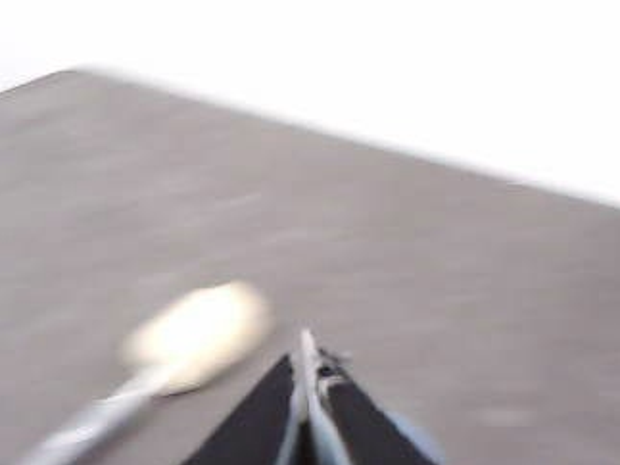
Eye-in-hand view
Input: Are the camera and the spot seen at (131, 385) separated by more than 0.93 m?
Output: No
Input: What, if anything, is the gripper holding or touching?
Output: The photo is too blurry to be sure, but nothing is clearly held in the dark gripper at the bottom edge.
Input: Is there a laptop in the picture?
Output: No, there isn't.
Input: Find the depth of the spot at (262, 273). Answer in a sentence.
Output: The camera sees the spot at (262, 273) at a depth of 0.722 m.
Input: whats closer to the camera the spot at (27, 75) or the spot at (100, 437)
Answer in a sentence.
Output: Looking at the spot at (27, 75) and the spot at (100, 437), the camera sits closer to the spot at (100, 437).
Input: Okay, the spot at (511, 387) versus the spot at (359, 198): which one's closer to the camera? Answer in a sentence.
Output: Between the spot at (511, 387) and the spot at (359, 198), the one more in the foreground is the spot at (511, 387).
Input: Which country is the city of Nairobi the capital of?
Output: Nairobi is the capital of Kenya.
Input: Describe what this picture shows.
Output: A blurry view of a grey-brown surface against a bright white background, with a pale cream, rounded object attached to a greyish handle at the lower left and a dark gripper at the bottom.
